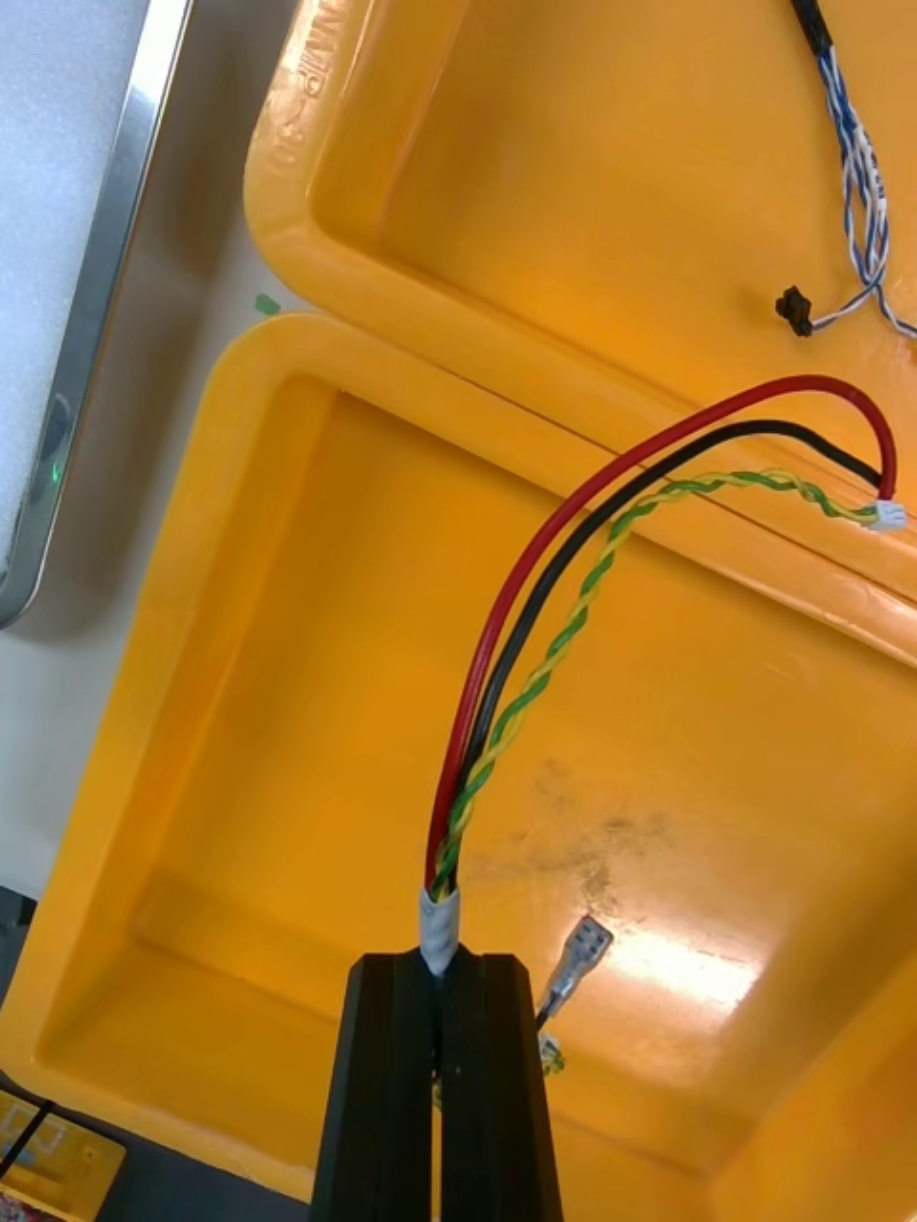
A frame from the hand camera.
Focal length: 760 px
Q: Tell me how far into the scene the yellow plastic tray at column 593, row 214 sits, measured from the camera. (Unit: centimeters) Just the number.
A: 22.3
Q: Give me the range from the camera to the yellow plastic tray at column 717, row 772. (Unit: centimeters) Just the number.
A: 28.3
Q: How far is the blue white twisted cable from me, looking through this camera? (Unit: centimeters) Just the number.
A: 21.0
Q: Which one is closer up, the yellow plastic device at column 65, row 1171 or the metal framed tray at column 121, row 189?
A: metal framed tray
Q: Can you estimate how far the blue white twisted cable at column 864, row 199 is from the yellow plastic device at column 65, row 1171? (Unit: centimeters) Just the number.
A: 157.7
